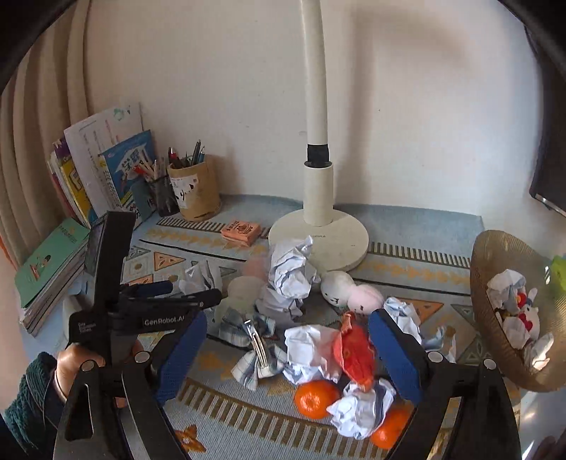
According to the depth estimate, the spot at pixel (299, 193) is forty-two centimetres from the camera.
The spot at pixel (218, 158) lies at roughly forty-two centimetres from the camera.
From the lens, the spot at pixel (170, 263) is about thirty-four centimetres away.
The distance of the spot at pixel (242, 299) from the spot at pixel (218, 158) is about thirty-two centimetres.
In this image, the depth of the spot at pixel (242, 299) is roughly twenty-four centimetres.
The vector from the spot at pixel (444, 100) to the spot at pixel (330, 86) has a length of nineteen centimetres.
